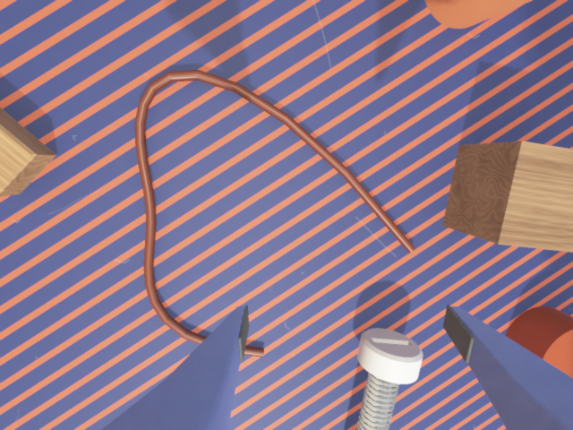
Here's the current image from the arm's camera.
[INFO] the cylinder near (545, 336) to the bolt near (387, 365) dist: 12 centimetres.
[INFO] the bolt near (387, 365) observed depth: 19 centimetres.
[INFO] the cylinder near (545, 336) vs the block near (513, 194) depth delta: 5 centimetres.
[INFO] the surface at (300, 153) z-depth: 20 centimetres.
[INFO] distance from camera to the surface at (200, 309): 21 centimetres.
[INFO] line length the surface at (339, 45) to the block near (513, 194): 13 centimetres.
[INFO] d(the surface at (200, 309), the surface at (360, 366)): 12 centimetres.
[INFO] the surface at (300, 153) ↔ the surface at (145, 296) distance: 13 centimetres.
